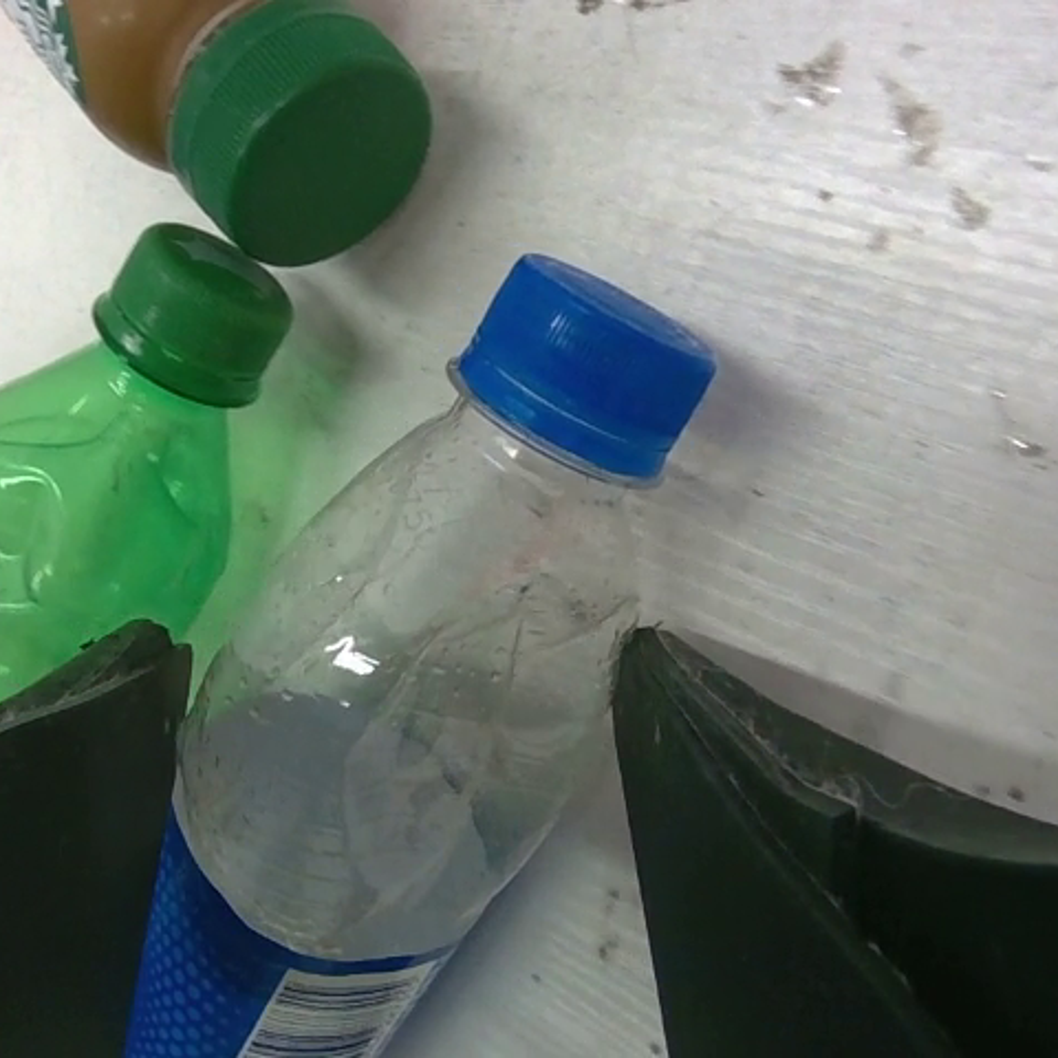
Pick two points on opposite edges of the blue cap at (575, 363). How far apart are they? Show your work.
Real span ~ 3.0 cm
Edge pixels: (487, 314), (686, 425)
Span in the image = sqrt((686 - 487)**2 + (425 - 314)**2) = 228 px
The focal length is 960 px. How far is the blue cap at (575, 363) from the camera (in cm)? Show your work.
Distance = focal length * real span / span in the image = 960 * 3.0 / 228 = 12.6 cm
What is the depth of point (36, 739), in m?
0.094
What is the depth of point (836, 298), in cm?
13.5
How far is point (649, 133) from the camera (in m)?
0.149
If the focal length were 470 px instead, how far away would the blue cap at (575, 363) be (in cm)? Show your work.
Distance = focal length * real span / span in the image = 470 * 3.0 / 228 = 6.2 cm
